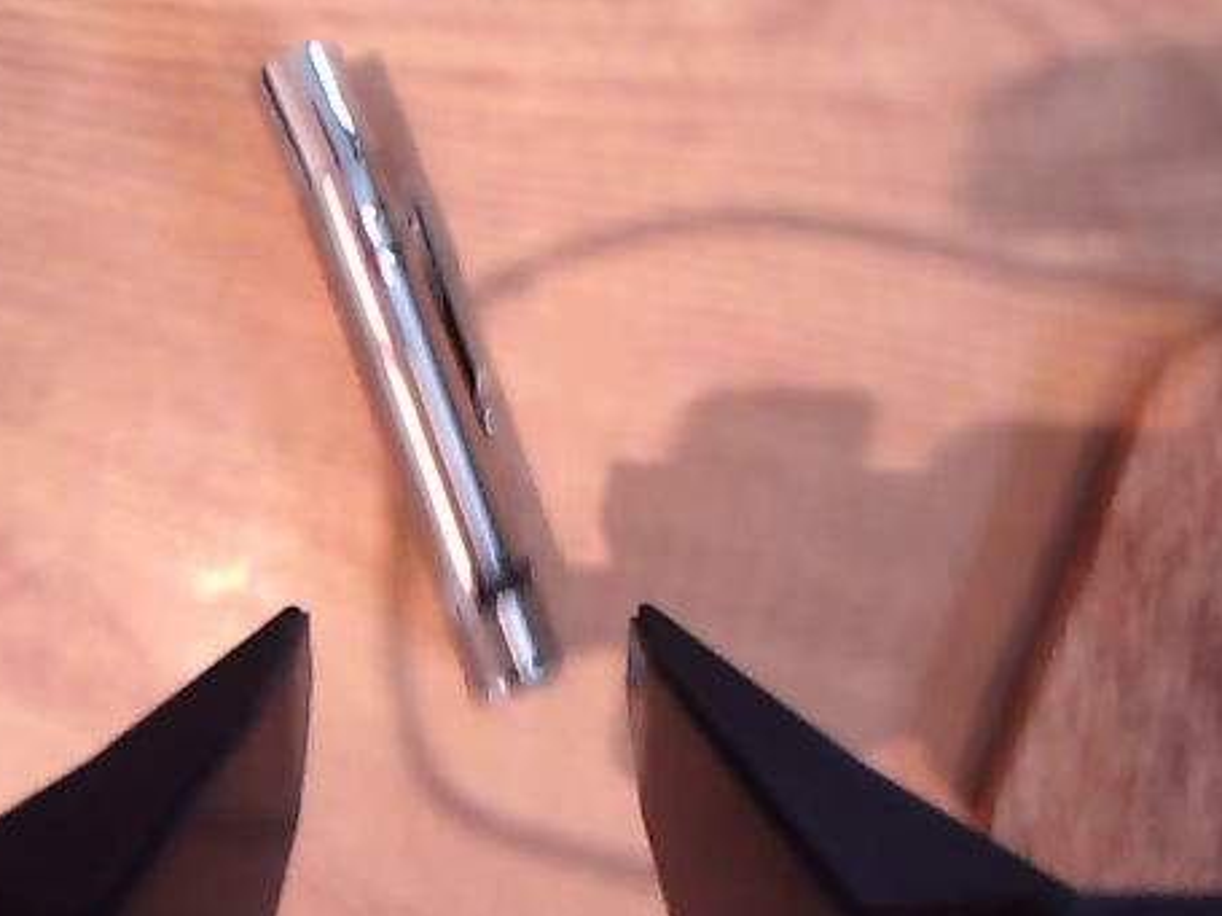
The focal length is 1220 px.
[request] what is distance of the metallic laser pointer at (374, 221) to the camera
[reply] 20.2 cm.
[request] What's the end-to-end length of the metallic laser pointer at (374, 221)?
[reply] 11.3 cm.
